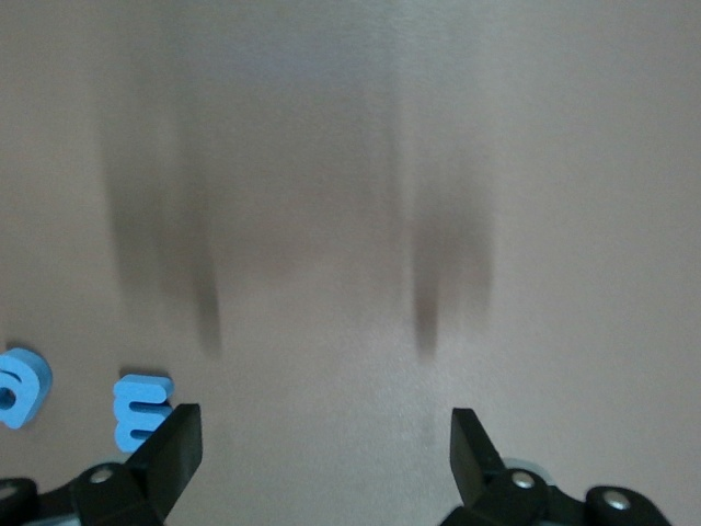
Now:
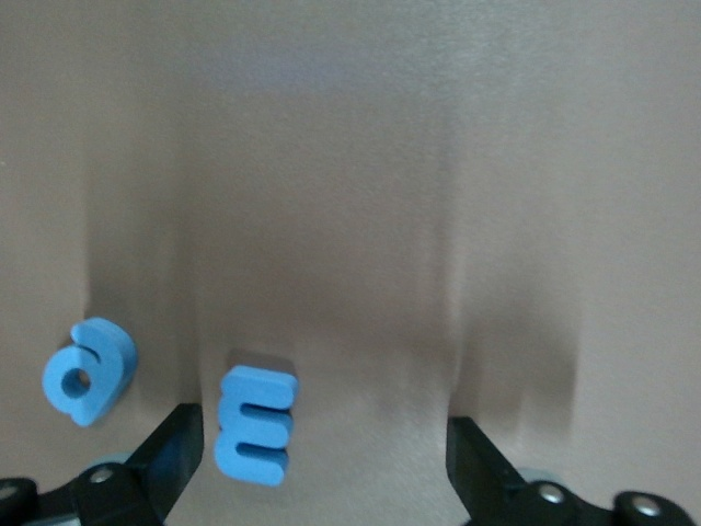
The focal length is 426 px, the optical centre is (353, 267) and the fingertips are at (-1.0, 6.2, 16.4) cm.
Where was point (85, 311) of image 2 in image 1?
[7, 344]
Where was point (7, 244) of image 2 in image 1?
out of view
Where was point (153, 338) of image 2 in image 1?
[62, 360]
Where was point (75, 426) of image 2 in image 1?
[9, 429]
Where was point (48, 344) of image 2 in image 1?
out of view
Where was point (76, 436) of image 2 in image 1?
[12, 436]
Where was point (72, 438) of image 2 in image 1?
[10, 438]
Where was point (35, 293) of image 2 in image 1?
out of view
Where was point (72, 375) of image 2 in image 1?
[2, 392]
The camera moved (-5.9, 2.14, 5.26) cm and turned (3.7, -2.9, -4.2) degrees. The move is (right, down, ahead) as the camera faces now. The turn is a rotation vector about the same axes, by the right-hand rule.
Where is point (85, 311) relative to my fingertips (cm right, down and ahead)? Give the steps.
In image 1: (7, 344)
Lens distortion: small
Corrected for the turn = (7, 344) rotated by (-3.7, 2.9, 4.2) degrees = (32, 345)
Shift in x = 32 - 85 = -53 px
Pixels from centre = 32 - 353 = -321 px
Depth = (focal length * move right - pixels from centre * move ahead) / shift = (426 * (-5.9) - (-321) * 5.26) / (-53) = (-2513.4 - (-1688.46)) / (-53) = -824.94 / (-53) = 15.6 cm
Right of the camera = (x - centre x) * depth / focal length = (85 - 353) * 15.6 / 426 = -9.8 cm
Down from the camera = (y - centre y) * depth / focal length = (311 - 267) * 15.6 / 426 = 1.6 cm
Offset = (right, down, depth) - fingertips = (-9.8, 1.6, 15.6) - (-1.0, 6.2, 16.4) = (-8.8, -4.6, -0.8) cm
Would closing now pinch that exact spot? no
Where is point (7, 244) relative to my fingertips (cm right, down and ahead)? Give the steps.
In image 1: out of view, so can't triangulate
Estimated depth ≈ 14.5 cm
Right of the camera = (x - centre x) * depth / focal length = (7 - 353) * 14.5 / 426 = -11.8 cm
Down from the camera = (y - centre y) * depth / focal length = (244 - 267) * 14.5 / 426 = -0.8 cm
Offset = (right, down, depth) - fingertips = (-11.8, -0.8, 14.5) - (-1.0, 6.2, 16.4) = (-10.8, -7.0, -1.9) cm
Would closing now pinch that exact spot? no
